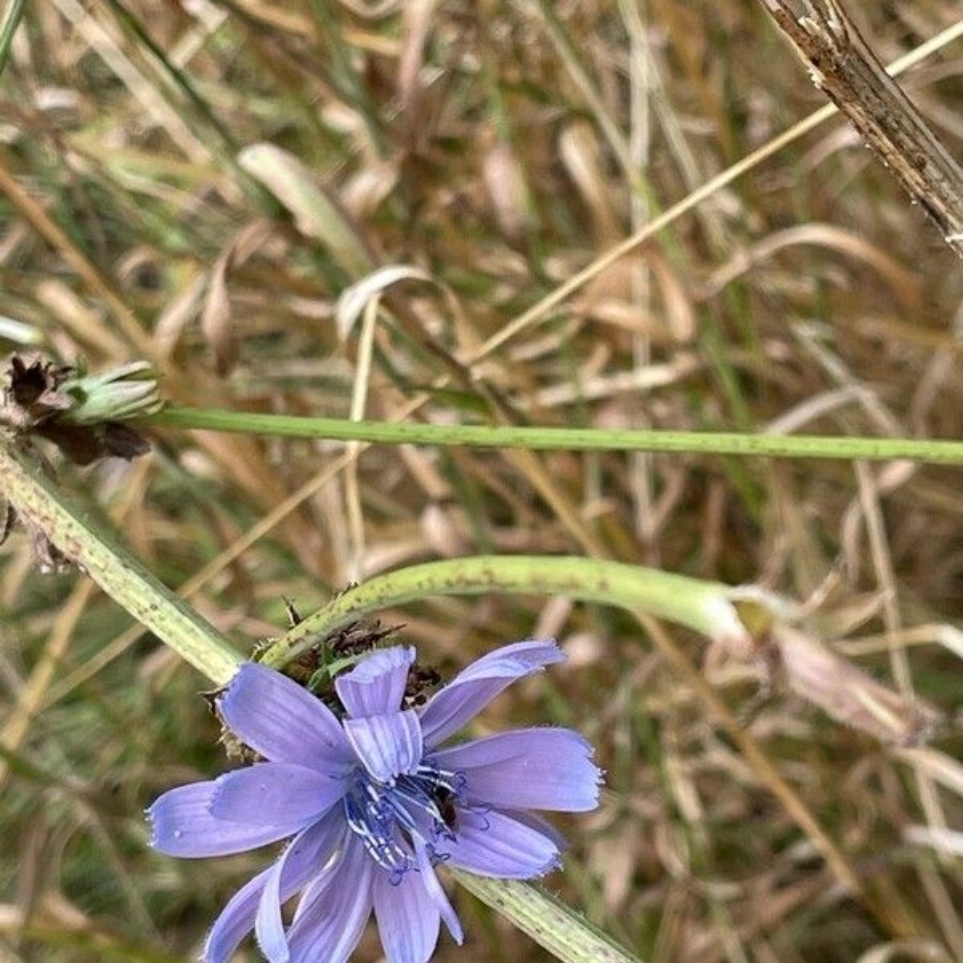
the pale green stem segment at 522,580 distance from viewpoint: 18 cm.
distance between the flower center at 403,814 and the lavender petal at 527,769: 1 cm.
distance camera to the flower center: 17 cm.
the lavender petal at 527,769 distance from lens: 17 cm.
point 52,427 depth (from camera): 19 cm.
